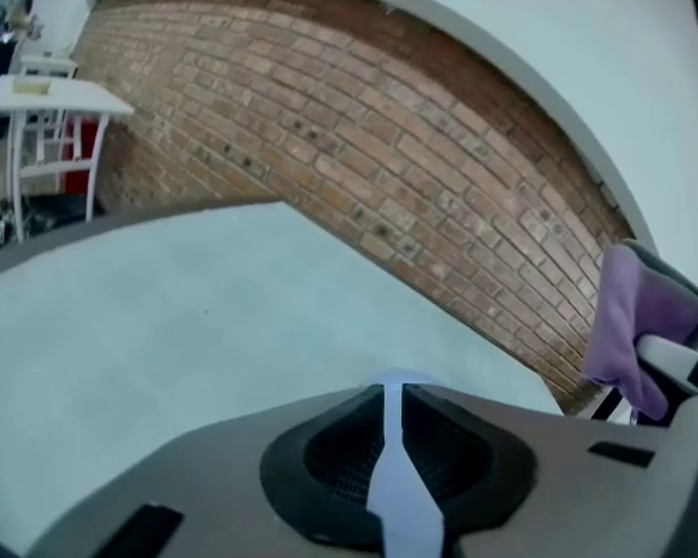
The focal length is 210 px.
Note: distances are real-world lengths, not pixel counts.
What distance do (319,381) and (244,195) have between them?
0.69 metres

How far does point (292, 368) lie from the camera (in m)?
0.23

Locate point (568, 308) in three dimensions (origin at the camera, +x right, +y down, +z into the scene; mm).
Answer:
(824, 117, 551)

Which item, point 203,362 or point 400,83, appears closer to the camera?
point 203,362

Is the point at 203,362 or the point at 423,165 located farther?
the point at 423,165

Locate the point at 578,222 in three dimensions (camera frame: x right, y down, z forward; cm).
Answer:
(75.2, -19.9, 45.3)

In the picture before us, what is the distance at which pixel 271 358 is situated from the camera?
0.23 m

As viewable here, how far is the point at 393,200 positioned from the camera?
592 mm

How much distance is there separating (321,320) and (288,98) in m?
0.68

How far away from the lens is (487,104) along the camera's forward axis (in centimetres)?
42.6

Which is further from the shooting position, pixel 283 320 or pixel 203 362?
pixel 283 320

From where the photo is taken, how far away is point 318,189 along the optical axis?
630 millimetres

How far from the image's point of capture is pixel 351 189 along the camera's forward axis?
60.9cm

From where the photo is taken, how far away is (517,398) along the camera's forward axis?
0.41 m

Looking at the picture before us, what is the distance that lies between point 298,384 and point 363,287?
0.28 meters

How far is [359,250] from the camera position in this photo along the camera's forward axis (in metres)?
0.65

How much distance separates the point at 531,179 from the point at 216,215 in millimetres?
816
